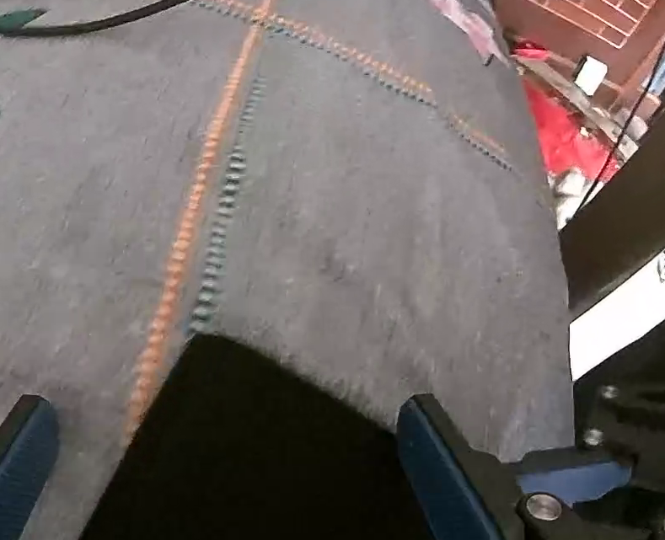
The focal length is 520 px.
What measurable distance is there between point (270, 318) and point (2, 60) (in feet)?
0.472

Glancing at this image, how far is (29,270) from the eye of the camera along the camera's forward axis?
12.7 centimetres

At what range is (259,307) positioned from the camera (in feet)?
0.494

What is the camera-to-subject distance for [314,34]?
0.754 feet

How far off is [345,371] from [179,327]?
50 mm

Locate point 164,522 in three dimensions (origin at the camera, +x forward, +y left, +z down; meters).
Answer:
(0.111, 0.038, 0.062)

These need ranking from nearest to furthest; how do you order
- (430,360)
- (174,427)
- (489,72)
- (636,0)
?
(174,427) < (430,360) < (489,72) < (636,0)

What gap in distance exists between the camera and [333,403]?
143 mm

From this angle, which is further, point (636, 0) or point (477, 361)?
point (636, 0)

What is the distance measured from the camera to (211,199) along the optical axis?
16.1 cm

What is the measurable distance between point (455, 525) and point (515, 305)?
12.4 cm

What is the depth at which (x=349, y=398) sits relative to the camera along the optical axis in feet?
0.490

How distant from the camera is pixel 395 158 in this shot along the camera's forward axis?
20.5 centimetres

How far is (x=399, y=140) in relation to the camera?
0.212 metres

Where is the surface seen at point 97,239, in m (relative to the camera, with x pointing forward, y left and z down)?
(0.140, 0.068, -0.009)

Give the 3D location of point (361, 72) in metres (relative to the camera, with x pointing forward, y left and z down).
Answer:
(0.227, -0.016, -0.090)

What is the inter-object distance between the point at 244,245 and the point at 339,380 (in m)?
0.050

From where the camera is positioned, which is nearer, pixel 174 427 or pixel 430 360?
pixel 174 427

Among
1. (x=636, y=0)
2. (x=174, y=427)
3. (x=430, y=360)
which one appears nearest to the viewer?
(x=174, y=427)

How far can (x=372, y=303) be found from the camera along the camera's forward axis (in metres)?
0.167

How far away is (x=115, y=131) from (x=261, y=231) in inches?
2.41

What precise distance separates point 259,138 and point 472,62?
0.170 m

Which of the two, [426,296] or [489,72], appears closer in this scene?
[426,296]
